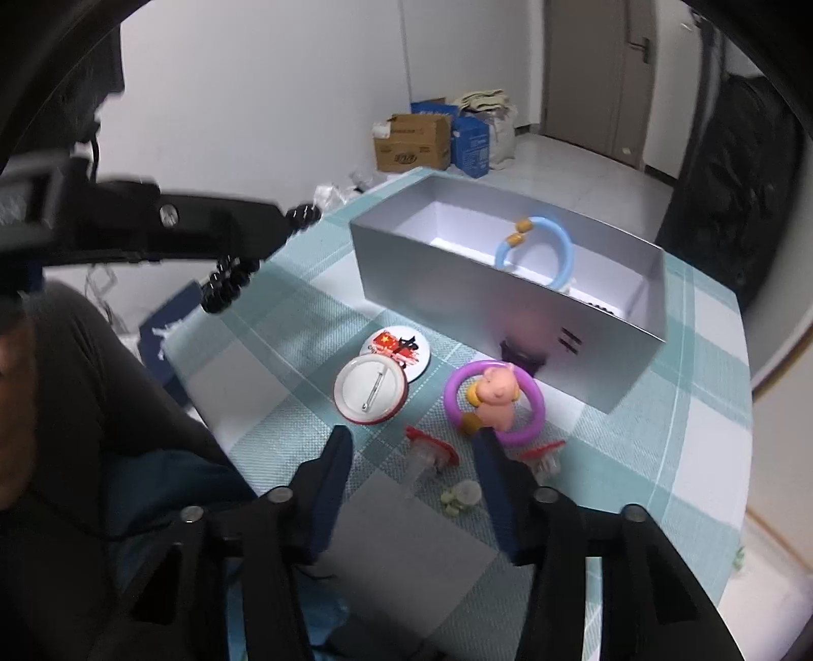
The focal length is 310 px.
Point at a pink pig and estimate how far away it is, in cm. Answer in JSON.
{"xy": [495, 393], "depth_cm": 14.5}
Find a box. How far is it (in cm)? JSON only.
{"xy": [425, 244], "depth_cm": 15.2}
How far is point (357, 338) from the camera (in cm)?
19.9
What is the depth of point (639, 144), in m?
1.413
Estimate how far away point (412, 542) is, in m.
0.122
